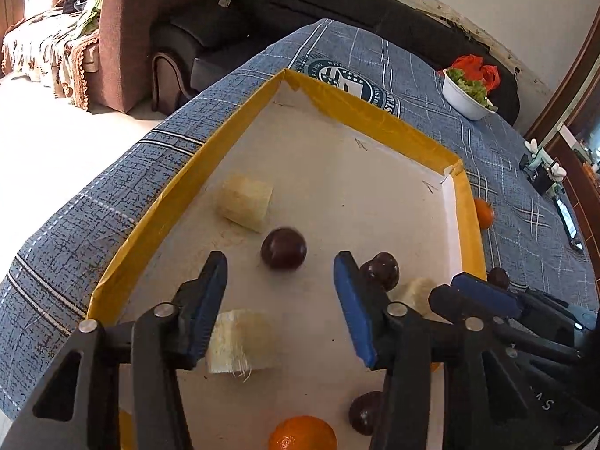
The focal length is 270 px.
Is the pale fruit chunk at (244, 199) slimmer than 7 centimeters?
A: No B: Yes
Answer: B
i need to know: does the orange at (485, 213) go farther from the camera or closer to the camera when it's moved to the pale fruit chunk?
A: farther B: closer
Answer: B
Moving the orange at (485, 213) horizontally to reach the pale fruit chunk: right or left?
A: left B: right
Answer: A
